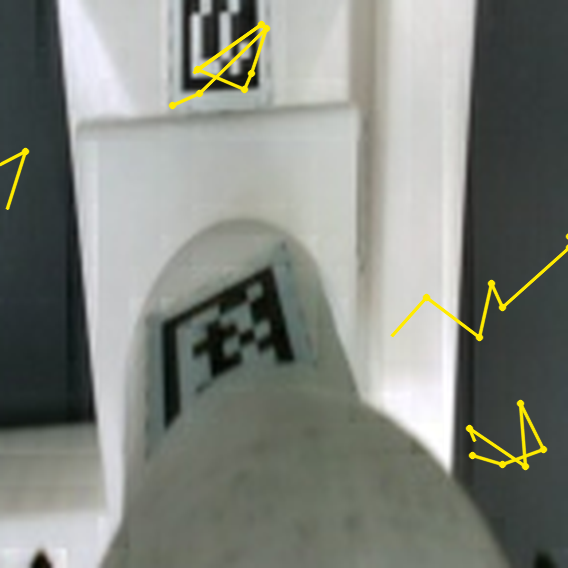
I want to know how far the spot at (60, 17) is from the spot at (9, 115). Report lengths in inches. 1.2
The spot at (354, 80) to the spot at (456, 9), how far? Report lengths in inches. 1.2
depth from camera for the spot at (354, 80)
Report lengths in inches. 6.7
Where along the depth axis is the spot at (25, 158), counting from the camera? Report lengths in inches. 7.3
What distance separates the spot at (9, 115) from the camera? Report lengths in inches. 7.2
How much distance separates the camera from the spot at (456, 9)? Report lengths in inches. 6.0
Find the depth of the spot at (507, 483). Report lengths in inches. 8.6
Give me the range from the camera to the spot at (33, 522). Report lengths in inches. 7.1
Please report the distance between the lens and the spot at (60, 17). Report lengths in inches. 6.5
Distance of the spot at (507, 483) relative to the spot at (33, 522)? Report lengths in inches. 6.1
